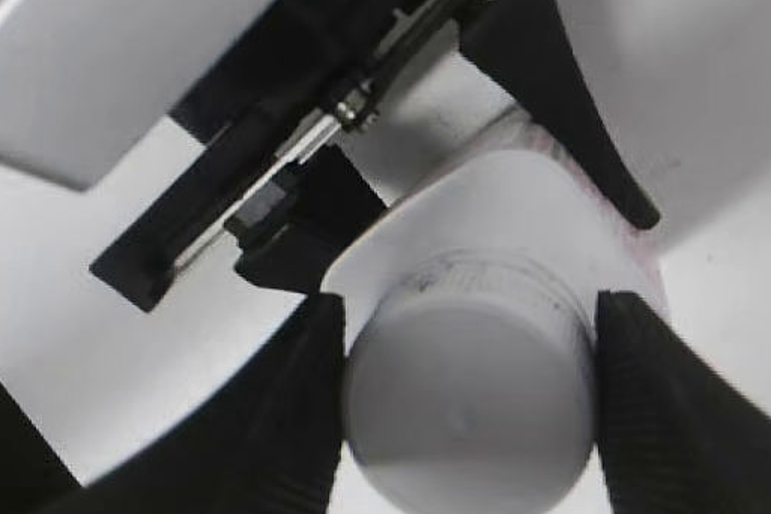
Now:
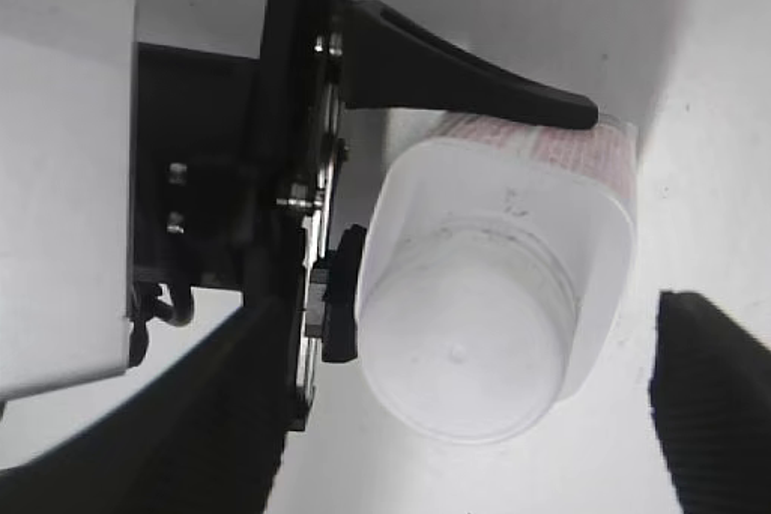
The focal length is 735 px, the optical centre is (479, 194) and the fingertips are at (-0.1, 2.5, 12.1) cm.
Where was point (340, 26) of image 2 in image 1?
out of view
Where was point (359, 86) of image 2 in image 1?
[486, 44]
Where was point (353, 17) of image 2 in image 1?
out of view
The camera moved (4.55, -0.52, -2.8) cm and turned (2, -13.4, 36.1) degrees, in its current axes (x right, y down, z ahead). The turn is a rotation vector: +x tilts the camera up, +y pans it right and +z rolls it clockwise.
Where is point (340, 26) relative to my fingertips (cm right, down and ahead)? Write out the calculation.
Same point in image 1: out of view, so can't triangulate
Estimated depth ≈ 17.7 cm
Right of the camera = (x - centre x) * depth / focal length = (340 - 479) * 17.7 / 735 = -3.3 cm
Down from the camera = (y - centre y) * depth / focal length = (26 - 194) * 17.7 / 735 = -4.0 cm
From the fingertips = (right, down, depth) - fingertips = (-3.3, -4.0, 17.7) - (-0.1, 2.5, 12.1) = (-3.2, -6.5, 5.6) cm
Between the fingers? no
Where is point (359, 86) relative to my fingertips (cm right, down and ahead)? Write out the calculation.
Same point in image 1: (486, 44)
Lens distortion: small
Without the rotation = (486, 44) rotated by (-2, 13.4, -36.1) degrees = (565, 39)
Disparity in x = 565 - 359 = 206 px
Pixels from centre = 565 - 479 = 86 px
Depth = (focal length * move right - pixels from centre * move ahead) / disparity = (735 * 4.55 - 86 * (-2.8)) / 206 = (3344.25 - (-240.8)) / 206 = 3585.05 / 206 = 17.4 cm
Right of the camera = (x - centre x) * depth / focal length = (359 - 479) * 17.4 / 735 = -2.8 cm
Down from the camera = (y - centre y) * depth / focal length = (86 - 194) * 17.4 / 735 = -2.6 cm
From the fingertips = (right, down, depth) - fingertips = (-2.8, -2.6, 17.4) - (-0.1, 2.5, 12.1) = (-2.7, -5.1, 5.3) cm
Between the fingers? no
